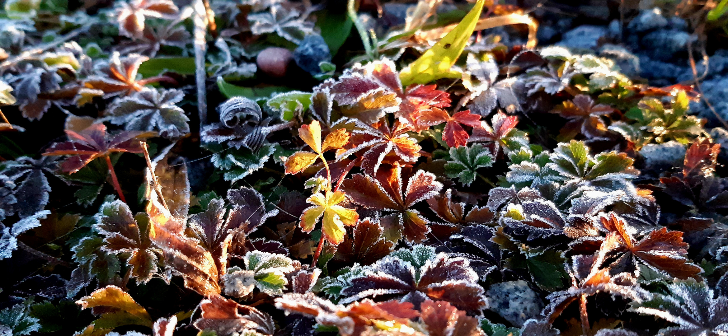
in the picture how much farther away the green leaf seen at <248, 91> is than the yellow leaf seen at <116, 308>
Give it in centimetres. Return JSON.
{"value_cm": 8}
Estimate the camera's range to the white speckled stone seen at <514, 301>. Give it in centimetres. Return JSON.
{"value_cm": 16}
Give me the depth of the thin dead stem seen at <153, 176>. Give it in centimetres. Return JSON.
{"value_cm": 16}
Which is at less depth: the brown leaf seen at <183, 252> or pixel <652, 49>? Return JSON.
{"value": "brown leaf seen at <183, 252>"}
Please tell me the depth of pixel <546, 234> as seen from the camera. Give it in centimetres. Return JSON.
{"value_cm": 16}
Identify the one closer to the camera: pixel <372, 142> or pixel <673, 277>. Return JSON.
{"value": "pixel <673, 277>"}
